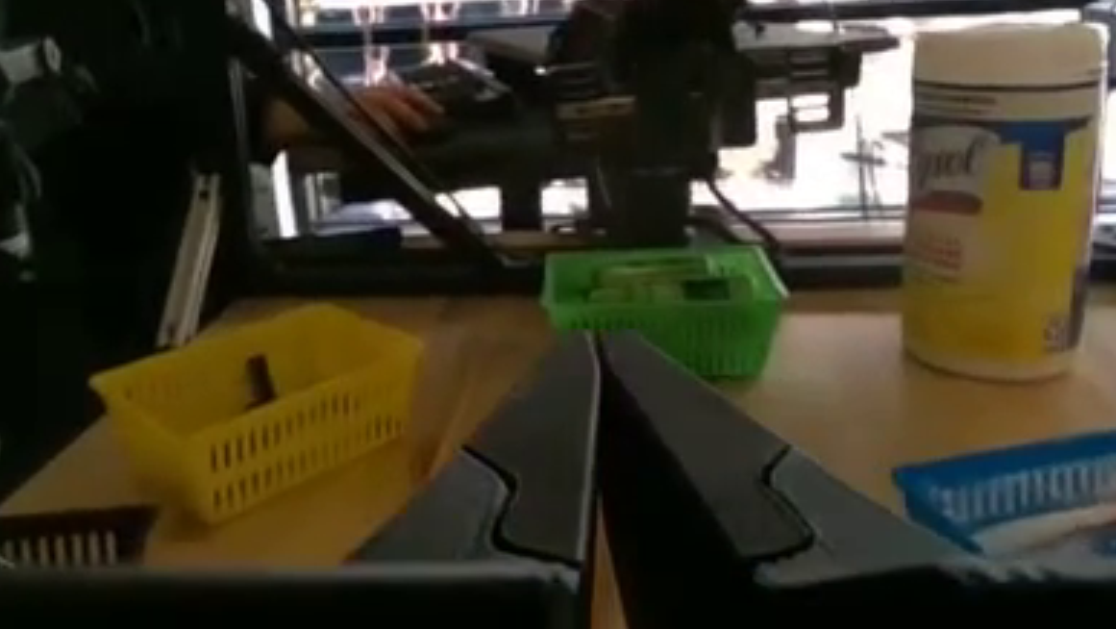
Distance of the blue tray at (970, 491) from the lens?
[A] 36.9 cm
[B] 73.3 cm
A
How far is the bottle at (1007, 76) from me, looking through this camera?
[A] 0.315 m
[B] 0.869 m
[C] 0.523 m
C
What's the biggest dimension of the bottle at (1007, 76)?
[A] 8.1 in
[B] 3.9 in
A
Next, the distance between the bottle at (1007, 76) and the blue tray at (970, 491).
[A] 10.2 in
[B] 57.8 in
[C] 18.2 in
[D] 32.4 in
A
